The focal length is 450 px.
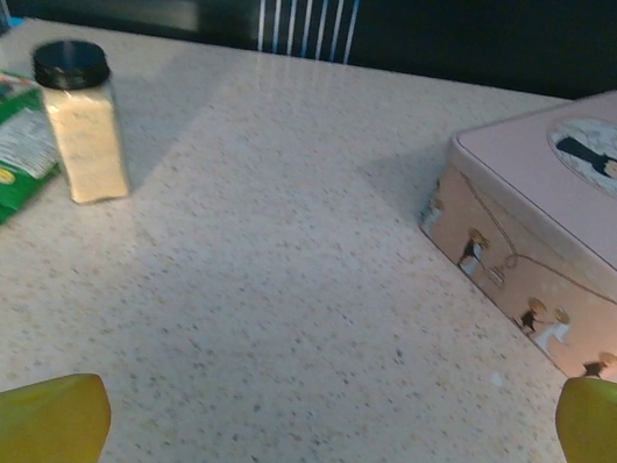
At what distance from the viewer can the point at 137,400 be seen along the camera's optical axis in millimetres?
244

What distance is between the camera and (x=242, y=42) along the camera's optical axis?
577mm

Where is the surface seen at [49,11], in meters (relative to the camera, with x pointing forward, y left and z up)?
(0.556, 0.313, 0.267)

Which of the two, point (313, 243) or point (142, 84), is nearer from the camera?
point (313, 243)

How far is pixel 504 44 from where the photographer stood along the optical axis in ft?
1.877

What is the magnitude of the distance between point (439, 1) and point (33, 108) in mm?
453

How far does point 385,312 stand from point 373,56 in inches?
15.73

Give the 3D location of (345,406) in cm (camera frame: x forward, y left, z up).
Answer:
(25.6, -2.1, -10.0)

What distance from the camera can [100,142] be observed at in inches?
12.16

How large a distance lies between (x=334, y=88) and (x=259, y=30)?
0.132 m

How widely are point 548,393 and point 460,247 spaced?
0.376 ft

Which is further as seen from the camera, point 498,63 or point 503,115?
point 498,63

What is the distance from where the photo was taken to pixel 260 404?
251 mm

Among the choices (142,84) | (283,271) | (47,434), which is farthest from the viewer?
(142,84)

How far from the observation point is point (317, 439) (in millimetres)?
241

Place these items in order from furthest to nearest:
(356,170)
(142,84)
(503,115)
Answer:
1. (503,115)
2. (142,84)
3. (356,170)

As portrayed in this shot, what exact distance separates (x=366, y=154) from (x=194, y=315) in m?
0.236

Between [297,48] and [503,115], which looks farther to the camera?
[297,48]

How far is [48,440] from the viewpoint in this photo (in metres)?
0.076

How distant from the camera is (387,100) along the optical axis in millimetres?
522

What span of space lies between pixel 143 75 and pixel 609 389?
0.508m

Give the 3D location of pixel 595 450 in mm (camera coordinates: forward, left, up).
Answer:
(79, -52, -40)

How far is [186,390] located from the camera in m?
0.251
